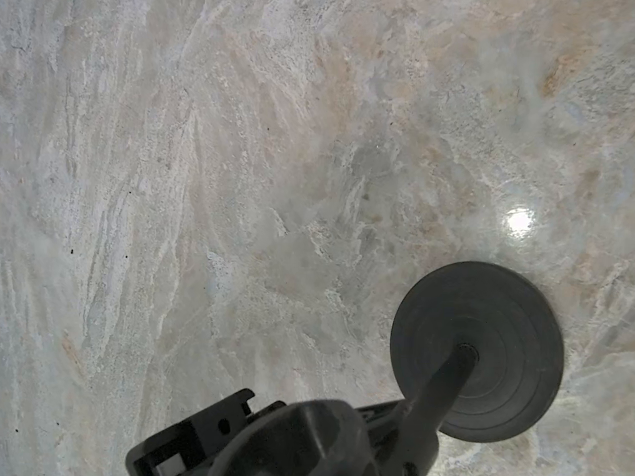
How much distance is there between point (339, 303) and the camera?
330mm

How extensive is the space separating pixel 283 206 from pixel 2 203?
42.8 cm

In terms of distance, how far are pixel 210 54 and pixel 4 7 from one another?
0.34 metres

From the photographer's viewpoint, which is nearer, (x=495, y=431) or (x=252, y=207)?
(x=495, y=431)

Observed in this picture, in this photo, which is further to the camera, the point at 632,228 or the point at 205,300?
the point at 205,300

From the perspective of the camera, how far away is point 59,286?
20.65 inches

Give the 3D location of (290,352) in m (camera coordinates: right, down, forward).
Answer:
(-0.022, 0.091, 0.353)

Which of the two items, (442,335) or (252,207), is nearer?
(442,335)

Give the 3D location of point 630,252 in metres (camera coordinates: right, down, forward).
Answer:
(0.186, 0.008, 0.229)

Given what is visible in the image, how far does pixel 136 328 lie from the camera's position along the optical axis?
454 millimetres

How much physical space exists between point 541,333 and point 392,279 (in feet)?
0.36

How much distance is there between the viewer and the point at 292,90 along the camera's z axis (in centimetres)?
36.0

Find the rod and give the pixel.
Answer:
(434, 393)

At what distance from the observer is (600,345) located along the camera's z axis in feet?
0.77

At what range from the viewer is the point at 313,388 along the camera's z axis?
13.39 inches

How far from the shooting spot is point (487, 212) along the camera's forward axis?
274 mm

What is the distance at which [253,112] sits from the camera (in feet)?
1.25

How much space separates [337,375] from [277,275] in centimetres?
9.3
